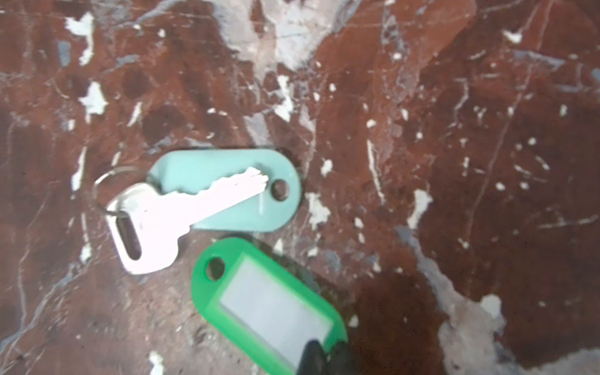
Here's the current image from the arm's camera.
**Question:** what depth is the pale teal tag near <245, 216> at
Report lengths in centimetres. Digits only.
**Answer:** 11.7

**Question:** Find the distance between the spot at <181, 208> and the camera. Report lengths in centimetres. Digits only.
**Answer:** 12.2

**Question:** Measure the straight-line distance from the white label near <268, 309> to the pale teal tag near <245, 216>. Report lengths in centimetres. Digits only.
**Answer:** 2.5

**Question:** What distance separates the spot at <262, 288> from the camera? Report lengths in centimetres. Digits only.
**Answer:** 11.4

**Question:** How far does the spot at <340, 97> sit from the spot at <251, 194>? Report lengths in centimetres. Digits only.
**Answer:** 3.7

